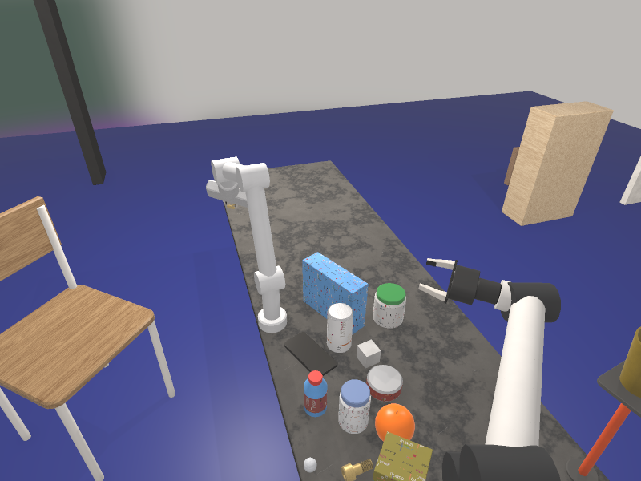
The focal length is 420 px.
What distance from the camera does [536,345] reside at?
82.9 centimetres

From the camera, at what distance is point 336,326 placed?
3.442ft

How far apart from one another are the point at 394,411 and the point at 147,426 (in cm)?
120.6

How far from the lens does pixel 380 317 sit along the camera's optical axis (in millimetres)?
1164

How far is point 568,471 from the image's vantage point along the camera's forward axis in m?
0.84

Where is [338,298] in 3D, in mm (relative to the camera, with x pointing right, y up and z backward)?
(48, -156, -1124)

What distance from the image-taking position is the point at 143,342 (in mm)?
2020

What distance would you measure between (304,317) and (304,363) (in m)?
0.17

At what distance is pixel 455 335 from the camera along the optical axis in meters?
1.16

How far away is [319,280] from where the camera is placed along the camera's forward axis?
1.16m

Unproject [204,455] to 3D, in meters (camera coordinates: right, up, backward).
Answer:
(-0.431, -0.800, -1.561)

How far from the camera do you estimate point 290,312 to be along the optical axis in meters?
1.23

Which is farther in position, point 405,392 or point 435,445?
point 405,392

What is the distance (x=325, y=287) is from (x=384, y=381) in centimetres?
29.2

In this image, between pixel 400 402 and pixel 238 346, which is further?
pixel 238 346

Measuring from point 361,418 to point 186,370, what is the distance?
1.23 m

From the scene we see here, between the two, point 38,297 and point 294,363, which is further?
point 38,297
